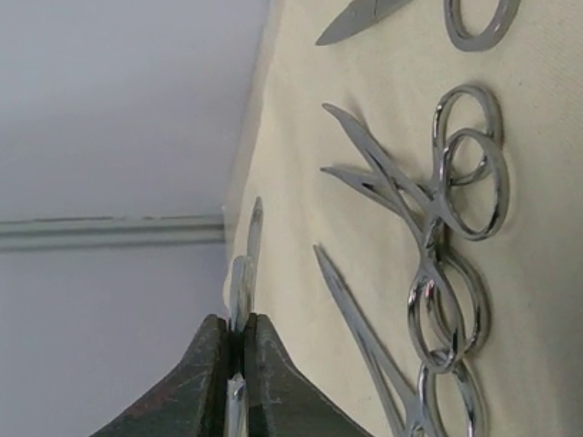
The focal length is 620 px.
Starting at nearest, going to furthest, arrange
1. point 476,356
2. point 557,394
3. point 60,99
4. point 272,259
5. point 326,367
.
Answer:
point 557,394
point 476,356
point 326,367
point 272,259
point 60,99

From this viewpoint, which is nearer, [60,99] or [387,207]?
[387,207]

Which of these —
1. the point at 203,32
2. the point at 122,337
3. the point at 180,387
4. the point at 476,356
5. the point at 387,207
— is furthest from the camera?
the point at 122,337

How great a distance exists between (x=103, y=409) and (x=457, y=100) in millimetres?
659

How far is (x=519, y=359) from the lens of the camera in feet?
0.43

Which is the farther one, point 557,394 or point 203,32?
point 203,32

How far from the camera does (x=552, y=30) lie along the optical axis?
0.12m

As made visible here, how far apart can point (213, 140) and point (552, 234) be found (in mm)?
495

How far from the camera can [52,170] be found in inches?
24.37

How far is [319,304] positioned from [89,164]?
1.322 ft

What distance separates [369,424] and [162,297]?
22.42 inches

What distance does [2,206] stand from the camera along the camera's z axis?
69.0 cm

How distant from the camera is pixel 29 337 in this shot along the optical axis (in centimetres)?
71.6

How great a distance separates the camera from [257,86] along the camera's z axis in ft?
1.56

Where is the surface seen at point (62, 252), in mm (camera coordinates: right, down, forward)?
(-288, 42, 758)

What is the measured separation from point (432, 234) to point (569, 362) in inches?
2.05

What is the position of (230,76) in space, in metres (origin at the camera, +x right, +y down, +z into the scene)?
(-0.049, -0.113, 0.493)

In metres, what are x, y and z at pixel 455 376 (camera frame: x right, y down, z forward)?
(0.039, 0.038, 0.151)

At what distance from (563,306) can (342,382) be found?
150 millimetres

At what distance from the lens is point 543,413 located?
122 mm

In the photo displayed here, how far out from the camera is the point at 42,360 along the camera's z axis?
710 mm

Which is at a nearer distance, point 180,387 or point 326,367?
point 180,387

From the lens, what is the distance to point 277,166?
14.43 inches
